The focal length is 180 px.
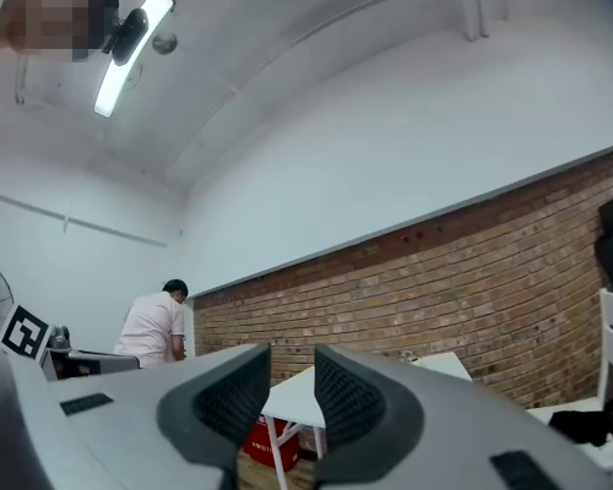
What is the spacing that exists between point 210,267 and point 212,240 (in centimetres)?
28.5

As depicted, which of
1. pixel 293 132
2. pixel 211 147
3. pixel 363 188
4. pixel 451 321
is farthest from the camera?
pixel 211 147

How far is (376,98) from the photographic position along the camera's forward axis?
1.140 m

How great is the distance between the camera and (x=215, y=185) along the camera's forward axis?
2074 millimetres

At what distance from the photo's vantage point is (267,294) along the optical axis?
4.560 feet

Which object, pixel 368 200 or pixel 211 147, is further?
pixel 211 147

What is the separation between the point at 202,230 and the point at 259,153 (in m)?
1.065

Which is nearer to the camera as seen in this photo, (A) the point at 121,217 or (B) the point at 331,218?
(B) the point at 331,218

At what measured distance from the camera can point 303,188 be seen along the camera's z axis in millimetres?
1278

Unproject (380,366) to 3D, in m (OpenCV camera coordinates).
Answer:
(0.036, 0.056, 0.073)

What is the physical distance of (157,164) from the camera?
2.028 m

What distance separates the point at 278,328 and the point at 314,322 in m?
0.302

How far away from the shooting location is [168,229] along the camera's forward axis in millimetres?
2161

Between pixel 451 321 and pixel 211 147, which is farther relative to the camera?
pixel 211 147

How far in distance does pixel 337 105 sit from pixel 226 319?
2.124 meters

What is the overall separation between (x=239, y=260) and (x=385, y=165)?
1.250m

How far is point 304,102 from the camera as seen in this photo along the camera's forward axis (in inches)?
61.76

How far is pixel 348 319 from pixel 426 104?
1.443 metres

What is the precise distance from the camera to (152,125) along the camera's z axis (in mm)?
1538

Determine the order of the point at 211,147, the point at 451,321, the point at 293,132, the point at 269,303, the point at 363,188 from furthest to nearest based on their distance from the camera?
the point at 211,147
the point at 293,132
the point at 269,303
the point at 363,188
the point at 451,321

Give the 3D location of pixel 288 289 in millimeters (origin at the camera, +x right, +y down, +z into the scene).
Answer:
(-126, 323, 1299)

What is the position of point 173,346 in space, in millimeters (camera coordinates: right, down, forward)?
(-959, 729, 1032)

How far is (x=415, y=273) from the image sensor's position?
90.4 cm
